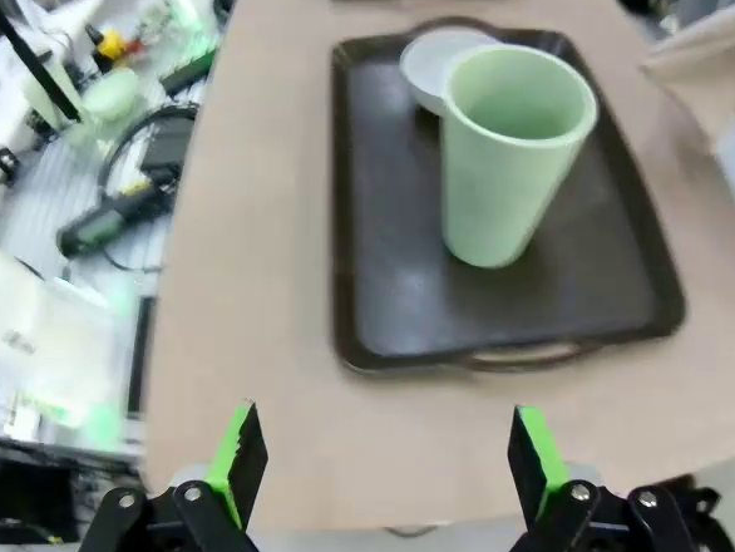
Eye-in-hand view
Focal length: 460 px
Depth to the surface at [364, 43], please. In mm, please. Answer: About 477mm from the camera.
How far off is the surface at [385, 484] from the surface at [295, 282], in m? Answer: About 0.176m apart.
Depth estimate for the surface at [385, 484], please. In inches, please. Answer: The surface at [385, 484] sits about 11.7in away.
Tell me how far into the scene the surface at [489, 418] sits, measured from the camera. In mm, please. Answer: Somewhere near 310mm.
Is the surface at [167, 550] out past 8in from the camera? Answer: nope
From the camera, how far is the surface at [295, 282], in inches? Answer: Looks like 14.7in.
